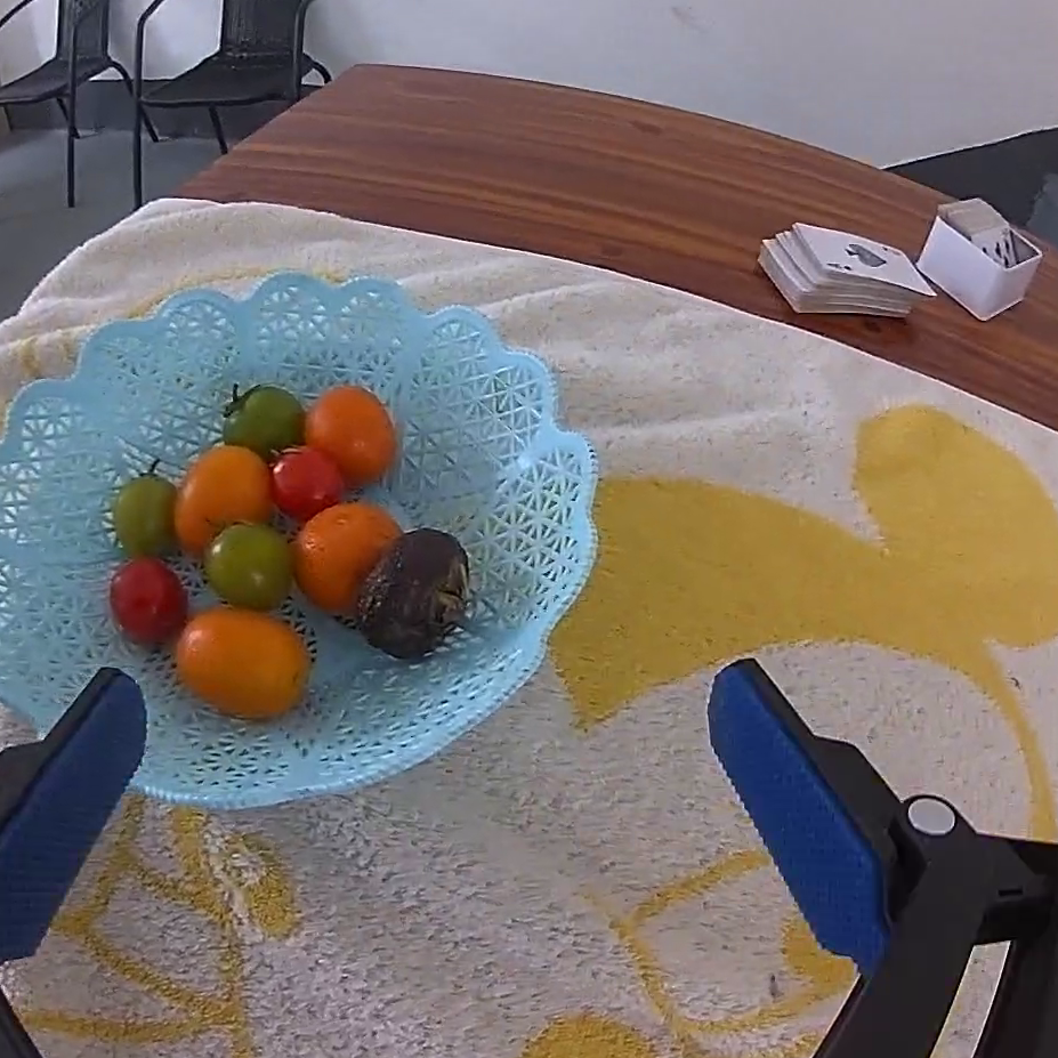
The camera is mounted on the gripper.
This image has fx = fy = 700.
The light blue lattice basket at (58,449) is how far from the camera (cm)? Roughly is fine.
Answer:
25 centimetres
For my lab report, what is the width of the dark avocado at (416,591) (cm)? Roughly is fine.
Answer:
3 centimetres
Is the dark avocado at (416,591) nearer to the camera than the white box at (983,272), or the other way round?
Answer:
The dark avocado
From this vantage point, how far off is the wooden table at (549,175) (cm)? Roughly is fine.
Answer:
48 centimetres
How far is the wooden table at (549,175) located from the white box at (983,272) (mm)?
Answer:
337 millimetres
